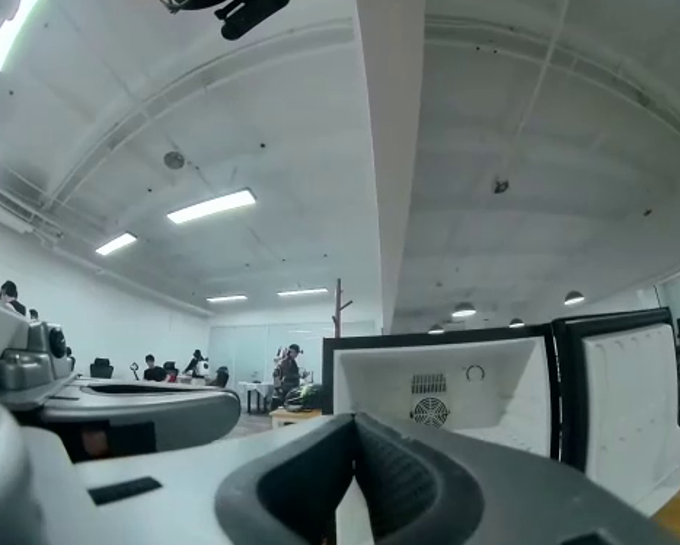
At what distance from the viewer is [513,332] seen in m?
0.293

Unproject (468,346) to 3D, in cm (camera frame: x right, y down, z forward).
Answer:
(20.7, 11.4, 30.6)

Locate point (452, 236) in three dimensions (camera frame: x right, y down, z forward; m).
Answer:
(1.976, -0.681, 3.661)

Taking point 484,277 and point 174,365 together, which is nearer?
point 174,365

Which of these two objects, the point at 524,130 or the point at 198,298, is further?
the point at 198,298

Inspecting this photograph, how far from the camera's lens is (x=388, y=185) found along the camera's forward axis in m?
1.175

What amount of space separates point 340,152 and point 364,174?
0.436 metres

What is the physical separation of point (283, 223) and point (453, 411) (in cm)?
364.3

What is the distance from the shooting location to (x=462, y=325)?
5.266 meters

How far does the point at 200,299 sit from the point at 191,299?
0.255 meters

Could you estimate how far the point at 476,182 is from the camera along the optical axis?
2.612 m

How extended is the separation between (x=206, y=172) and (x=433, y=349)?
3.308m

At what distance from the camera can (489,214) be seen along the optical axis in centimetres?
308.3

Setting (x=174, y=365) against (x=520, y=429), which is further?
(x=174, y=365)

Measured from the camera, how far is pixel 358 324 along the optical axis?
5298 mm

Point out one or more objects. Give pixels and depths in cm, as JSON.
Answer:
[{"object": "fridge", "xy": [450, 385], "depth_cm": 44.3}]

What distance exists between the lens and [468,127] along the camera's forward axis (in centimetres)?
197.5

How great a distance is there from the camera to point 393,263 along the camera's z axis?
2.019m
